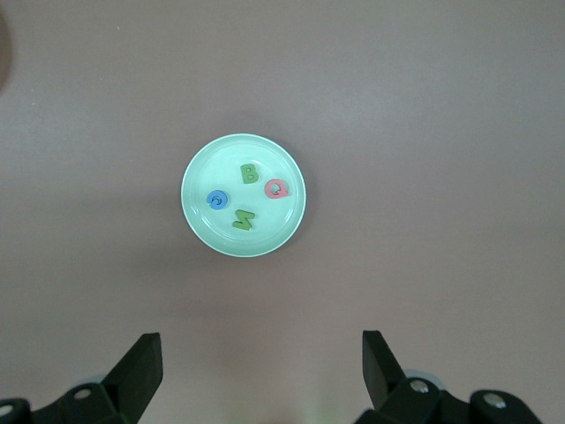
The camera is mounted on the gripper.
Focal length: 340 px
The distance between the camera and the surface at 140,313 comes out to 61.2 cm.
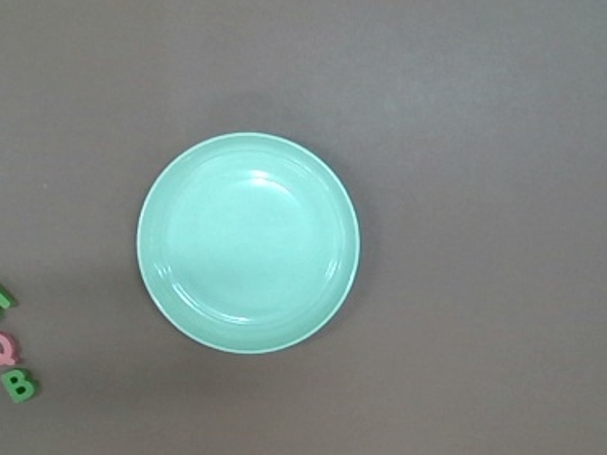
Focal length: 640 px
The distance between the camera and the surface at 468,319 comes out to 59.9 cm.
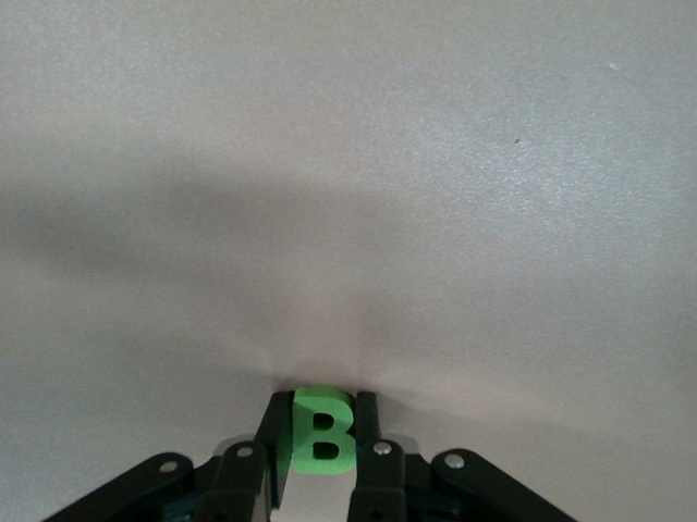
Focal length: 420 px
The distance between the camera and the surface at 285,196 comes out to 14.4 cm.
